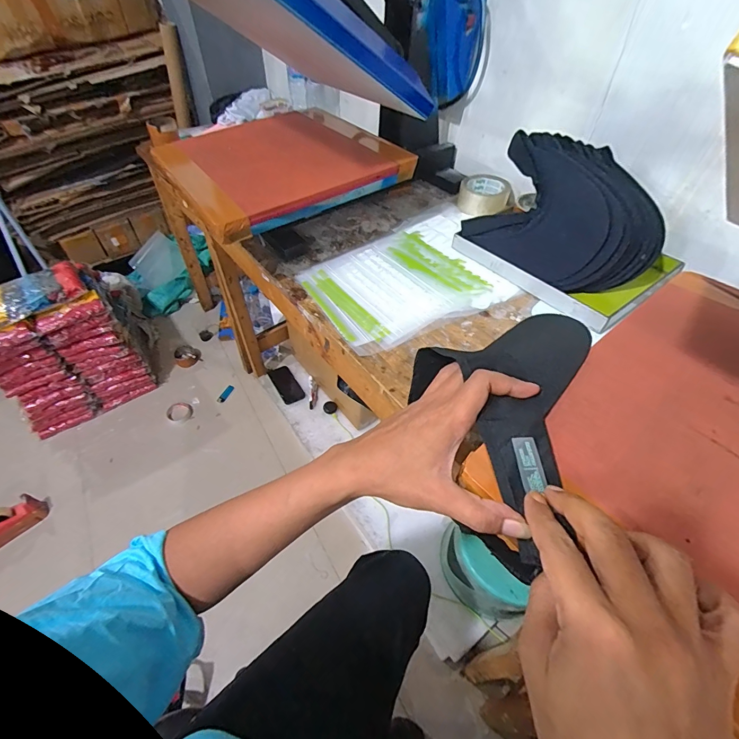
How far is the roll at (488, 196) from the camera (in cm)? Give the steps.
Opposite edges: (457, 196), (513, 196)
True size ≈ 12.3 cm
Apparent size = 513 − 457 = 56 px
Focal length ≈ 380 px
Distance from the camera = focal length × true size ÷ apparent size = 380 × 12.3 ÷ 56 = 83.5 cm
